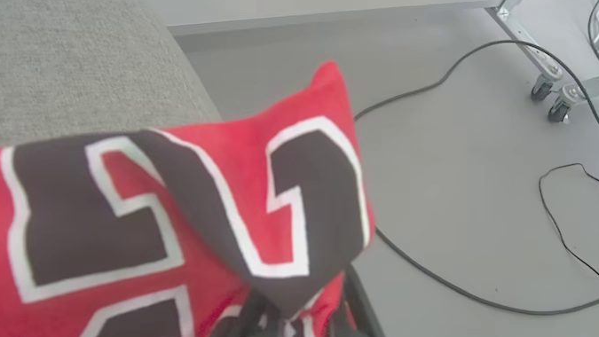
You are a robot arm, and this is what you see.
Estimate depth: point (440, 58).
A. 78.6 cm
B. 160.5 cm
A
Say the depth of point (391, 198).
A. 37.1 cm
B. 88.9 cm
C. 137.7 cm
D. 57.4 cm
D
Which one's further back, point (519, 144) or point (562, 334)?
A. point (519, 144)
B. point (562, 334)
A
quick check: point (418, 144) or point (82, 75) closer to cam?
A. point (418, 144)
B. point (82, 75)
B
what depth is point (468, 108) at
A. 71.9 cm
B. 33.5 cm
A
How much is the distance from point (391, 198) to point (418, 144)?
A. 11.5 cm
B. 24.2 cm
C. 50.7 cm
A
